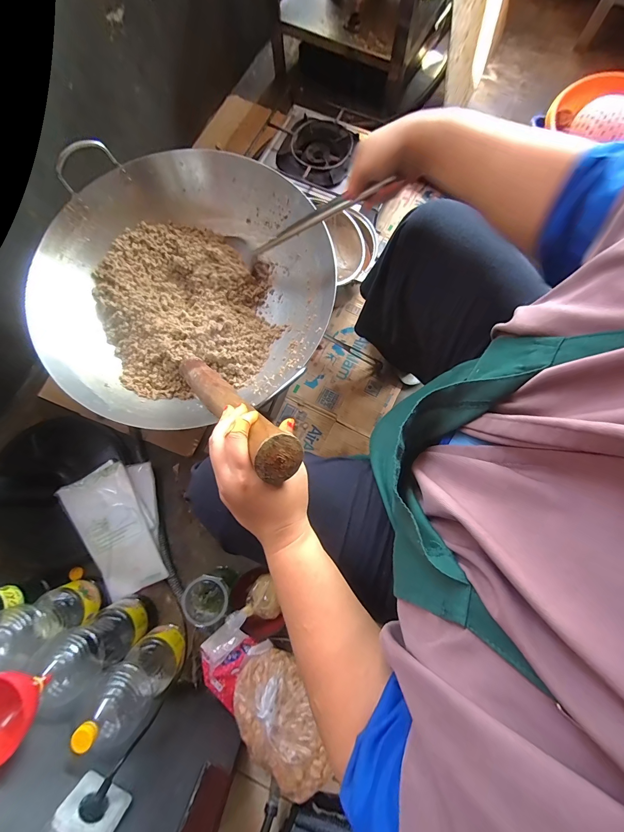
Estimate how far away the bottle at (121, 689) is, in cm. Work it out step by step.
Opposite edges: (179, 627), (81, 755)
Actual span ≈ 29.2 cm
Apparent span = √((179 − 81)² + (755 − 627)²) = 161 px
Focal length ≈ 320 px
Depth = focal length × actual span / apparent span = 320 × 29.2 / 161 = 58.0 cm
